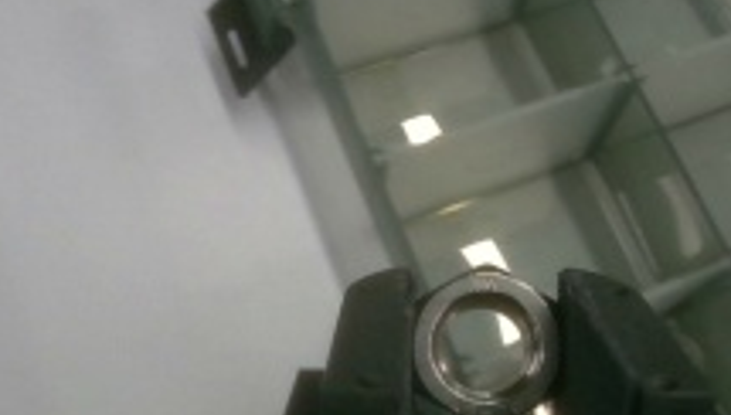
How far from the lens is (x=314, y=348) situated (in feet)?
0.61

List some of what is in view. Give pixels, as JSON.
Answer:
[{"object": "metal hex nut", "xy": [484, 345]}]

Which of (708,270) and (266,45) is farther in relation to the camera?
(266,45)

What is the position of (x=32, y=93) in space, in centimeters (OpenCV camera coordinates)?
(-9.2, -3.1, 21.5)

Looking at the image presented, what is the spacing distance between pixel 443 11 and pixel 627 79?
2.29 inches

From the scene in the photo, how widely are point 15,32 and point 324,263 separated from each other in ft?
0.37

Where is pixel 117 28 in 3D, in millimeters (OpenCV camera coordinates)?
(-71, -50, 223)

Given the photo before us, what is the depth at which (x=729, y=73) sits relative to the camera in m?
0.19

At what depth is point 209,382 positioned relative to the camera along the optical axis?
0.18 meters

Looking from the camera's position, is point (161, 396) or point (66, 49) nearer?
point (161, 396)

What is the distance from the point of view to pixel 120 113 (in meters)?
0.21

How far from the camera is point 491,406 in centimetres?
8.6

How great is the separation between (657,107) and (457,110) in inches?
2.12

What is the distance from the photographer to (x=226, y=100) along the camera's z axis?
0.701 feet

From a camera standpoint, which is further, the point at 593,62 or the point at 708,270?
the point at 593,62

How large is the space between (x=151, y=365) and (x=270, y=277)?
0.121 ft

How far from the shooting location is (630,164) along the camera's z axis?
182 mm

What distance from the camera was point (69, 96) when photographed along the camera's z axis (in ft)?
0.70
